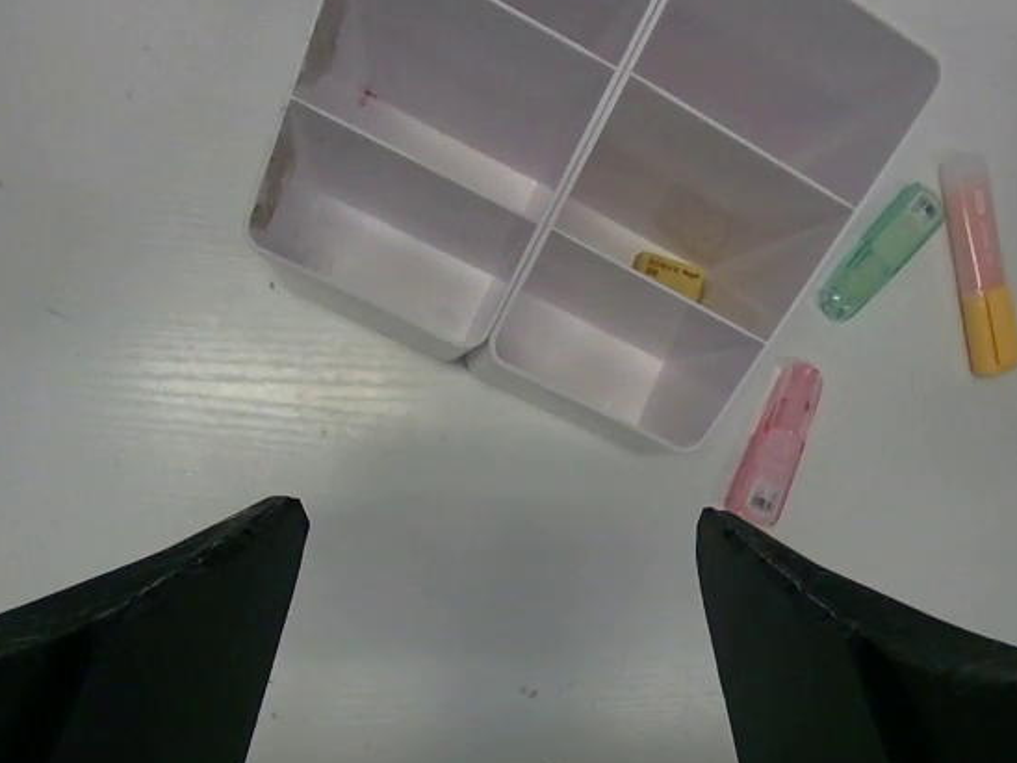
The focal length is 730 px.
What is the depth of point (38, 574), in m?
0.305
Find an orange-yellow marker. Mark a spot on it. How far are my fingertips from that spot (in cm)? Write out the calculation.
Where the fingertips would meet: pixel (495, 519), depth ≈ 14.9 cm
Orange-yellow marker: pixel (990, 309), depth ≈ 37.8 cm
Ahead = object depth - fingertip depth = 37.8 - 14.9 = 22.9 cm
Right of the fingertips ≈ 25.0 cm
Down from the fingertips ≈ -8.4 cm
Distance = sqrt(ahead^2 + right^2 + down^2) = sqrt(22.9^2 + 25.0^2 + (-8.4)^2) = 34.9 cm
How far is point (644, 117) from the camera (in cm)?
25.4
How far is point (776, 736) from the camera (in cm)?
10.1
